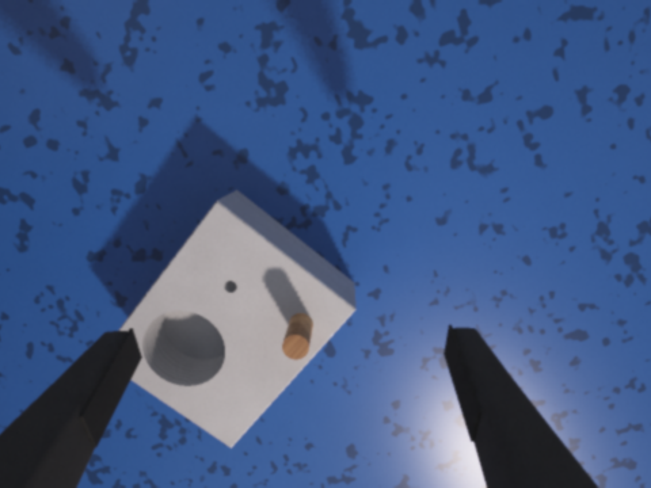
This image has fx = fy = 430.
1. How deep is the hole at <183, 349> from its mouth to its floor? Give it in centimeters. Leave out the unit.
2
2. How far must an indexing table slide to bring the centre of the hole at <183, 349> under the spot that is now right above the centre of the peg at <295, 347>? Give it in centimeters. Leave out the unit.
4
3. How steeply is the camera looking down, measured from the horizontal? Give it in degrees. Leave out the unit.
75
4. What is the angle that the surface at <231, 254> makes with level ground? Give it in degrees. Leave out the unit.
0
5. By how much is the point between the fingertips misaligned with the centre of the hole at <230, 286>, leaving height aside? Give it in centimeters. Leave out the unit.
3
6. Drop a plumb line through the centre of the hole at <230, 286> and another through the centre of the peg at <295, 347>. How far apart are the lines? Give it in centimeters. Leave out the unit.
3
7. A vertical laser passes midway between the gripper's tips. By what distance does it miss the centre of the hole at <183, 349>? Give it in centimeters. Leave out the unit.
5
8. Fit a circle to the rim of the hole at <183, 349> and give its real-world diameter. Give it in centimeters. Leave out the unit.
3
